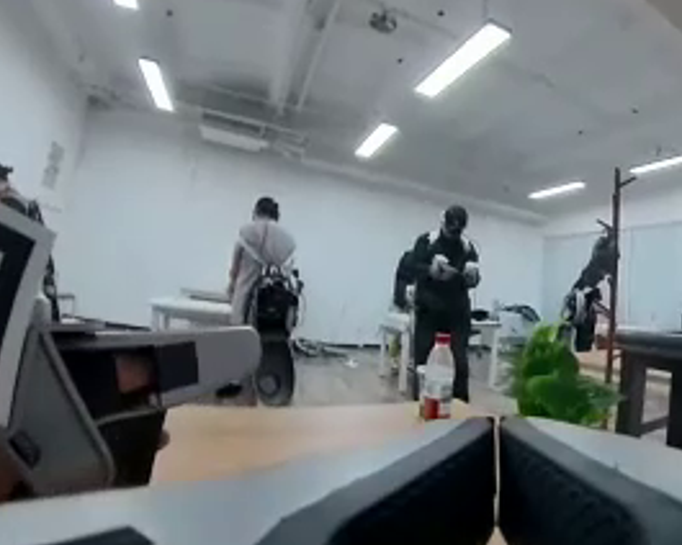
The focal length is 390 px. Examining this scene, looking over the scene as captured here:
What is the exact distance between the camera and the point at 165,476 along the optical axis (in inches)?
23.42

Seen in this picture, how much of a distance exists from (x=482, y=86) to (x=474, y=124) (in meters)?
1.081

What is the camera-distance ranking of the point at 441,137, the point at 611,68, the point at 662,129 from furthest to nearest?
the point at 441,137 → the point at 662,129 → the point at 611,68

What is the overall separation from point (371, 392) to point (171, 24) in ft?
15.023

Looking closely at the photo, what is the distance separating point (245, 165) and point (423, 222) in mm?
3045

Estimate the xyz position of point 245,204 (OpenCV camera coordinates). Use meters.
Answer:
(-1.491, -1.023, 6.268)

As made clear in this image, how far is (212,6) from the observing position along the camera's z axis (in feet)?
12.000

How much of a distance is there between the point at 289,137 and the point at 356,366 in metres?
3.504

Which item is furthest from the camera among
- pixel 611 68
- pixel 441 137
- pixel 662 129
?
pixel 441 137

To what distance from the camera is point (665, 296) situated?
4061 mm

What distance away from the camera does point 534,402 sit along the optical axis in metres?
0.570

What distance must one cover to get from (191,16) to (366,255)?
4.190 metres

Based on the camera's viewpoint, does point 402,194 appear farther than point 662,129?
Yes

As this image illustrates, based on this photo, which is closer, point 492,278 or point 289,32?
point 289,32

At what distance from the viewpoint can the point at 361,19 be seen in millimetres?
3574

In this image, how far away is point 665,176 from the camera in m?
4.228

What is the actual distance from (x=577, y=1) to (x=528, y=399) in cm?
356.8

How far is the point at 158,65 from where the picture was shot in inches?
156.28

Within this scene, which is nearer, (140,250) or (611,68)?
(611,68)

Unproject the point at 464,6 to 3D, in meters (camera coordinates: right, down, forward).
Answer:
(0.975, -2.482, 3.007)

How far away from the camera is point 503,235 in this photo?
609.6 cm

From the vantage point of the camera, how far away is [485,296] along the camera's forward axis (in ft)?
19.614

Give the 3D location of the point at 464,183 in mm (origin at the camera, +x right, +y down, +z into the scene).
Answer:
(2144, -1597, 6610)
